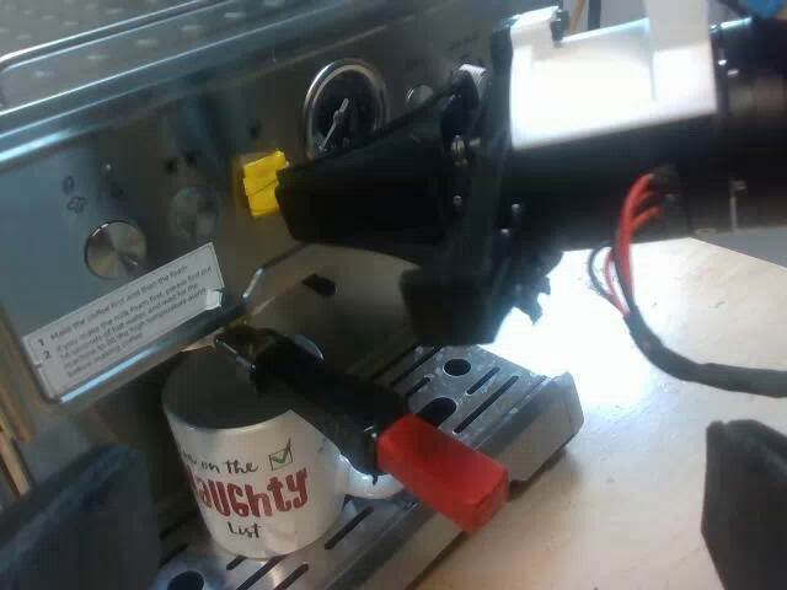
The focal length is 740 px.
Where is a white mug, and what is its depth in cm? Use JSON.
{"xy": [268, 479], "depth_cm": 36.4}
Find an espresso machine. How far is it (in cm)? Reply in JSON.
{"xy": [138, 105], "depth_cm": 22.9}
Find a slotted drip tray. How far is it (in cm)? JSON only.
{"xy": [518, 414], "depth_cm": 47.0}
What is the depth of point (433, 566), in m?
0.451
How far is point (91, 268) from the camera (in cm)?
23.6
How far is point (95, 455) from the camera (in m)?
0.112
